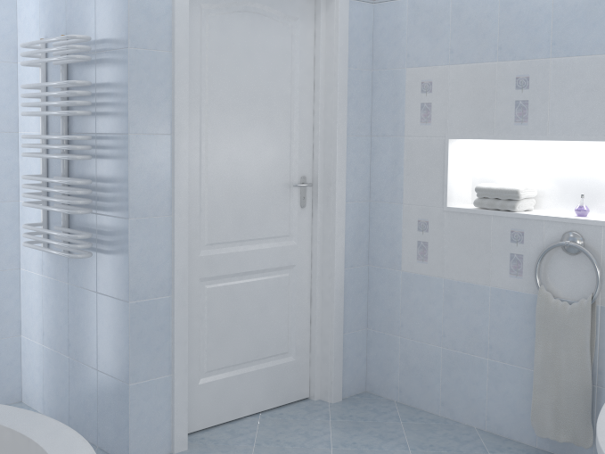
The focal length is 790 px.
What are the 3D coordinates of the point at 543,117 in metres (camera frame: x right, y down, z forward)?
(1.01, -0.46, 3.36)

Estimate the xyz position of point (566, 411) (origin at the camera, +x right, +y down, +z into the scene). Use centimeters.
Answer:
(107, 75, 331)

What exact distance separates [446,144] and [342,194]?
1.86 feet

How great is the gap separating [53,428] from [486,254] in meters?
2.61

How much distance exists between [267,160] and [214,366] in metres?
0.98

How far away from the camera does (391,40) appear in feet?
12.8

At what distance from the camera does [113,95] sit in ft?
10.2

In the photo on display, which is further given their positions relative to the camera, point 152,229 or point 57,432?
point 152,229

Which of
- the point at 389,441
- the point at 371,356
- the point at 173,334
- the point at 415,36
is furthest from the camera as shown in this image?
the point at 371,356

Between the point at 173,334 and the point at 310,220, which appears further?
the point at 310,220

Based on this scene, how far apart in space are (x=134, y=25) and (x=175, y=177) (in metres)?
0.62

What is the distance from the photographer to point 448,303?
3.78 metres

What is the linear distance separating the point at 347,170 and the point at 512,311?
1.04 meters

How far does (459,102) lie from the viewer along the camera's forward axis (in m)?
3.65

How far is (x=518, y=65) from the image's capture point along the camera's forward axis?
3.42m

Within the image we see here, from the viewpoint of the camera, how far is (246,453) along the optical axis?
3360 mm

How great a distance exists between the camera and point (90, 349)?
11.1ft

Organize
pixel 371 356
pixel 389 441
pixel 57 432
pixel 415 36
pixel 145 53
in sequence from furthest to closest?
pixel 371 356 → pixel 415 36 → pixel 389 441 → pixel 145 53 → pixel 57 432

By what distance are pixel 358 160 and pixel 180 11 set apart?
1269mm

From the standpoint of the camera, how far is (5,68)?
3682 mm

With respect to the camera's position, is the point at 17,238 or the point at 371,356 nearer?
the point at 17,238

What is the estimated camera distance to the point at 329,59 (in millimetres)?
3839

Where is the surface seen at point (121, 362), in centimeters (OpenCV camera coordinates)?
(-73, 55, 320)
